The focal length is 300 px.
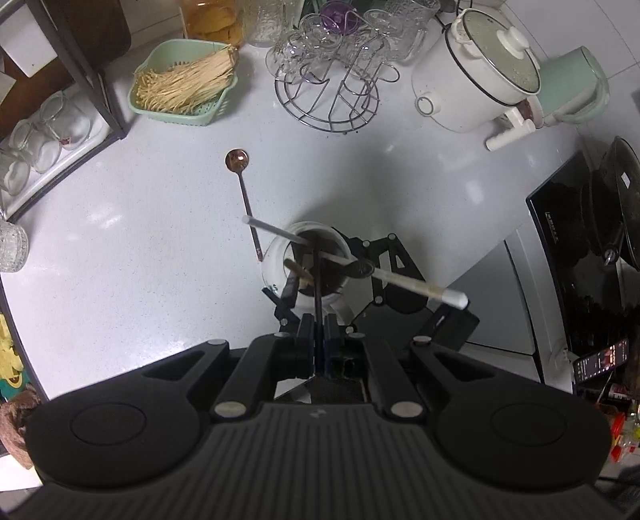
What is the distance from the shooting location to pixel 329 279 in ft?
0.913

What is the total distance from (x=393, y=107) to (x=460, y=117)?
0.118m

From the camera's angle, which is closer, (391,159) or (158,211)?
(158,211)

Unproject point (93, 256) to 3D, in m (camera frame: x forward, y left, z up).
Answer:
(0.327, 0.310, -0.007)

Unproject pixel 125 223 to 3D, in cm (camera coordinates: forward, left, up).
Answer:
(34.3, 26.1, 3.7)

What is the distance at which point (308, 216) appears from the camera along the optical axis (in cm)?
40.4

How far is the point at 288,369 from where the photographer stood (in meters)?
0.101

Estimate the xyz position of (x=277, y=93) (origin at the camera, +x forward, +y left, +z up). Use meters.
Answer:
(0.407, 0.063, 0.239)

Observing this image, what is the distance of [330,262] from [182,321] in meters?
0.214

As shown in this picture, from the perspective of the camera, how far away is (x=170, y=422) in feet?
0.167

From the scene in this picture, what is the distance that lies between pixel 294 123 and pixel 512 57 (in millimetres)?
354

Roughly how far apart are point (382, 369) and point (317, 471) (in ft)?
0.136

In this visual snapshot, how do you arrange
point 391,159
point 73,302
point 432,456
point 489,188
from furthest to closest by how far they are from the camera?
point 489,188 > point 391,159 > point 73,302 > point 432,456

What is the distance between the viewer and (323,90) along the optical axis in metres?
0.416

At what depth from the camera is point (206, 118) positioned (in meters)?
0.336

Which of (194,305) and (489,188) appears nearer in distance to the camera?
(194,305)

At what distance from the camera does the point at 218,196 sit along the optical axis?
1.240ft

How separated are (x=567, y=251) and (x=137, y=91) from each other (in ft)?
2.904

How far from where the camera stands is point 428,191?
1.489 ft

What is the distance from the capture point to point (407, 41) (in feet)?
1.209

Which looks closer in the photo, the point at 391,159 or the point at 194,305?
the point at 194,305

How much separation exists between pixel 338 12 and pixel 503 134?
345mm

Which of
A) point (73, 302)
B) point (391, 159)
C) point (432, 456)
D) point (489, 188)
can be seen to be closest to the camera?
point (432, 456)
